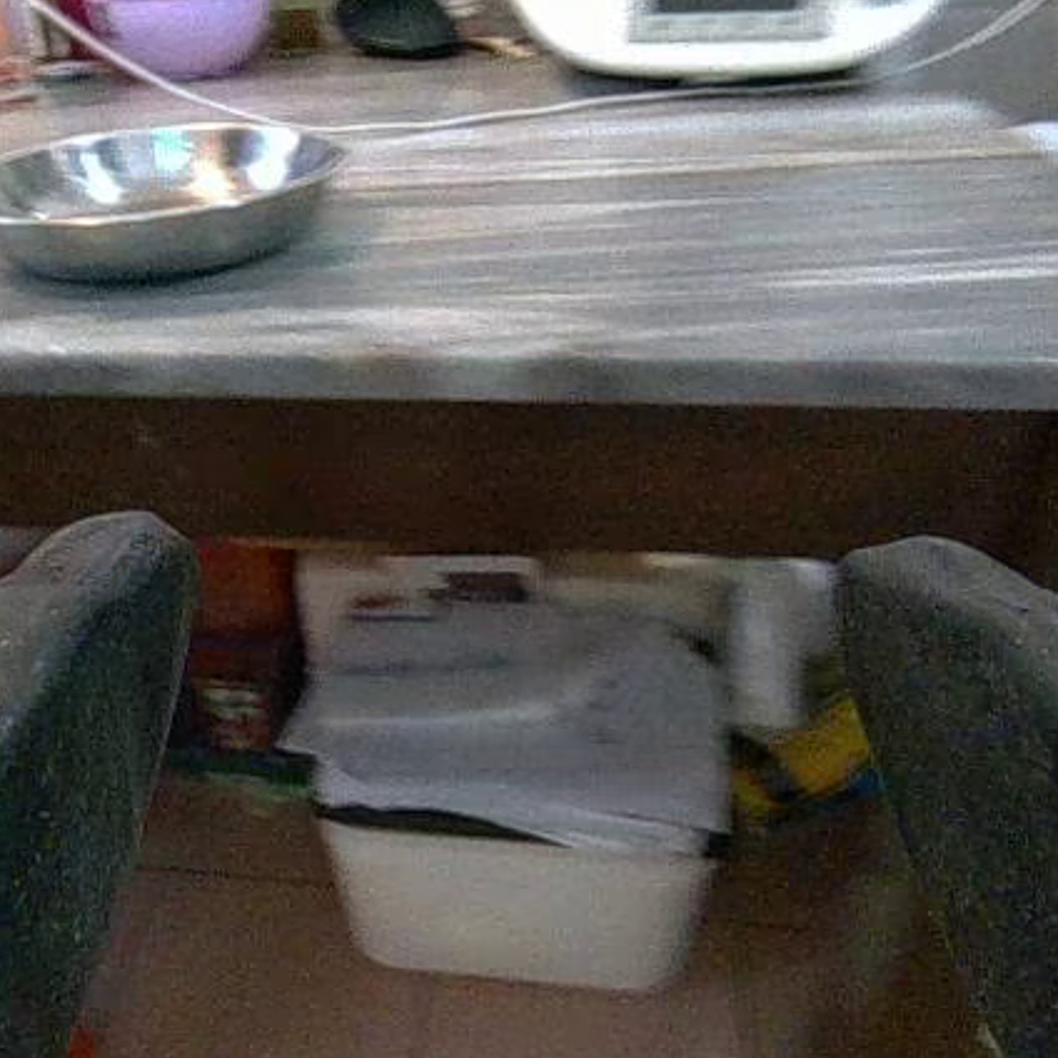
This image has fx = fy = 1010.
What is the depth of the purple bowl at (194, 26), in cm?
74.5
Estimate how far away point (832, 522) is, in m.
0.329
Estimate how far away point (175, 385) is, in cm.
32.4
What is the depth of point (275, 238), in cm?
38.1
